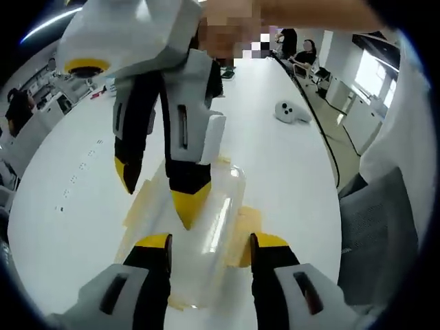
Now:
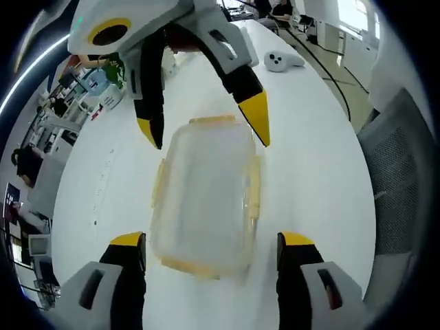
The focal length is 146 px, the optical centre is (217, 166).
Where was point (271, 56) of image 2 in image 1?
[283, 104]
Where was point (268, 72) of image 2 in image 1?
[276, 120]
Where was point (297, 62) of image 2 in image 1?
[304, 118]
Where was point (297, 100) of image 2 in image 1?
[294, 156]
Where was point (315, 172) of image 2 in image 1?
[292, 230]
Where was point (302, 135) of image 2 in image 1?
[290, 192]
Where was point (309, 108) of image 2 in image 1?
[302, 167]
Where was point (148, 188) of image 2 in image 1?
[125, 199]
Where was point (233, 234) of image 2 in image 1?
[201, 271]
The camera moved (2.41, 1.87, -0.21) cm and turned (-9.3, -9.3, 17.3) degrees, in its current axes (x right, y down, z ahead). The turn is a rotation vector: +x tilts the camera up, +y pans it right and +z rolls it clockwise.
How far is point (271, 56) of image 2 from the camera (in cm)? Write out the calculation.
Same point in image 1: (283, 104)
Lens distortion: too large to triangulate
Depth ~ 28.6 cm
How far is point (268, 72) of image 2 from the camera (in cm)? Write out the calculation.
Same point in image 1: (276, 120)
Lens distortion: too large to triangulate
Depth ~ 32.2 cm
